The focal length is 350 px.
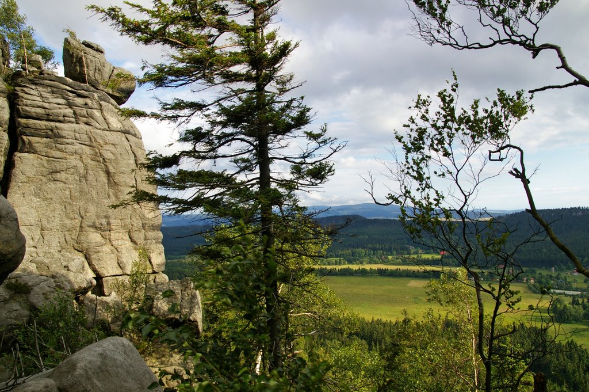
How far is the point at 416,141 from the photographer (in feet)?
18.8

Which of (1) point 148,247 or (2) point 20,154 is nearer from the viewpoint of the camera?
(2) point 20,154

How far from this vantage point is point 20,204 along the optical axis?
20.9 m

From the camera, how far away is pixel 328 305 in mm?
17547

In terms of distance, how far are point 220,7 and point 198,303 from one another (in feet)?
45.9

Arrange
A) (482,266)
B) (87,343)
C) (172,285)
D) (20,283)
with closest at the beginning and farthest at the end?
(482,266) < (87,343) < (20,283) < (172,285)

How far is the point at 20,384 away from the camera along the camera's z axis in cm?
407

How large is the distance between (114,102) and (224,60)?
1915cm

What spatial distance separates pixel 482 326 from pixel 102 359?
5074 mm

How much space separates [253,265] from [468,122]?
4518 mm

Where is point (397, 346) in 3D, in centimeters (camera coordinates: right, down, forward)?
(653, 959, 2253)

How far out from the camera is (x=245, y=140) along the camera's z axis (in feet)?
42.8

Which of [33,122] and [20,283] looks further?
[33,122]

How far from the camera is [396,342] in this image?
2267 centimetres

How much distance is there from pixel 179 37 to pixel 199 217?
6.41 metres

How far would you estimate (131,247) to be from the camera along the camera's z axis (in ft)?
83.5

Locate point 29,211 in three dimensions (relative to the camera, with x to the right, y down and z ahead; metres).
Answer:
(-15.86, 0.93, 21.16)

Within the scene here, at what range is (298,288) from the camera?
19.0 meters

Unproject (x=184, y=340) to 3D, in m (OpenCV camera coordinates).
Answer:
(-0.72, 0.94, 2.31)

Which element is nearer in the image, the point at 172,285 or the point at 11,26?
the point at 172,285

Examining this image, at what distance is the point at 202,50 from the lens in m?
12.1

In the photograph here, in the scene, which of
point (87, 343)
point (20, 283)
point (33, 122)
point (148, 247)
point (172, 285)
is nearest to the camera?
point (87, 343)

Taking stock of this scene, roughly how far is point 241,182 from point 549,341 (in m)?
9.75
